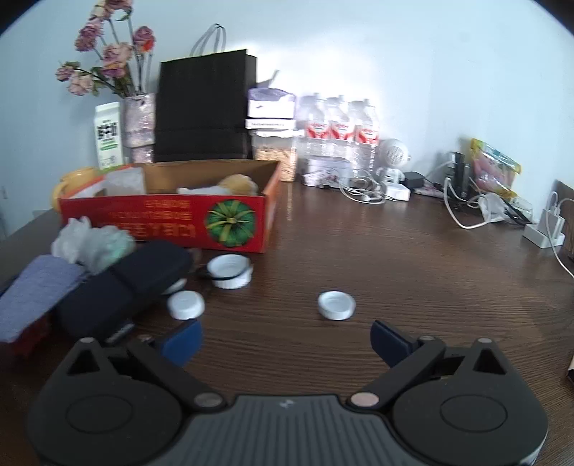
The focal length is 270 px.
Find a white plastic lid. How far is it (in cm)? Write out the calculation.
Pixel: (335, 304)
Endpoints: (318, 305), (355, 305)
Span in pixels = 355 - 318 = 37 px
Real span: about 3.3 cm
Distance = focal length * real span / span in pixels = 270 * 3.3 / 37 = 24.1 cm
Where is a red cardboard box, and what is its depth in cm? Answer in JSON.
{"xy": [236, 224], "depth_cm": 29.4}
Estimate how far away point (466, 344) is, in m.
0.193
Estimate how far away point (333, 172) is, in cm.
57.5
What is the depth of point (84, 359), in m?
0.065
